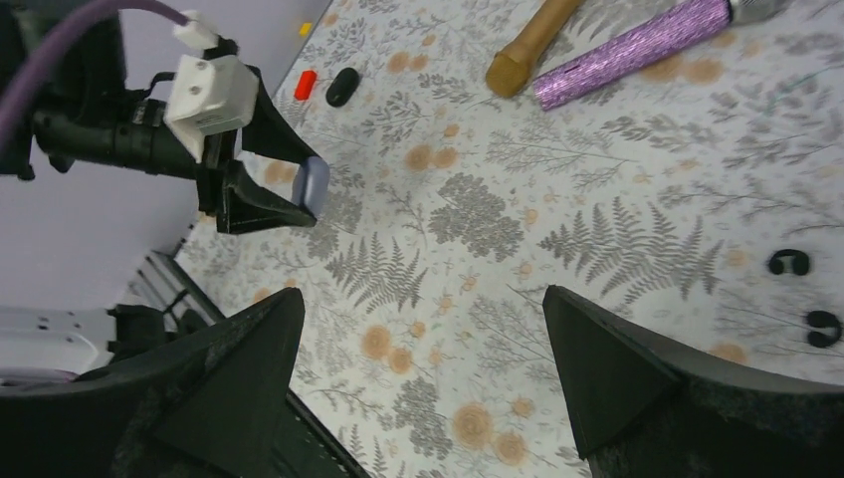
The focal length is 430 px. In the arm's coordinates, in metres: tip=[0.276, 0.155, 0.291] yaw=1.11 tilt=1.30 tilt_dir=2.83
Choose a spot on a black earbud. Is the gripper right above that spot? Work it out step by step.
Black earbud: pixel (792, 256)
Spot straight below the gripper: (586, 371)
Gap right in the picture: about 0.167 m
Gap up in the picture: about 0.076 m
Picture right, in the arm's axes = (cos(yaw), sin(yaw)) = (cos(1.11), sin(1.11)) = (0.445, 0.896)
Picture up, in the arm's axes = (-sin(yaw), cos(yaw)) = (-0.896, 0.445)
Move = gap right * picture right + gap up * picture up = 0.167 * (0.445, 0.896) + 0.076 * (-0.896, 0.445) = (0.006, 0.183) m
Target = tip + move = (0.276, 0.155) + (0.006, 0.183) = (0.282, 0.338) m
Distance to move = sqrt(0.006^2 + 0.183^2) = 0.183 m
Lined up (within 0.02 m)? 0.183 >= 0.02, so no
